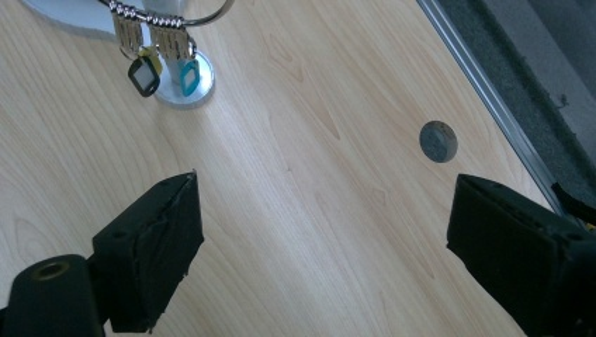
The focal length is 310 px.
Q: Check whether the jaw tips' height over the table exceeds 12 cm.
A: Yep.
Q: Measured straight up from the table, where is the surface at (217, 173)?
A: It's 0.0 cm up.
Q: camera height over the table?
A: It's 29.3 cm up.
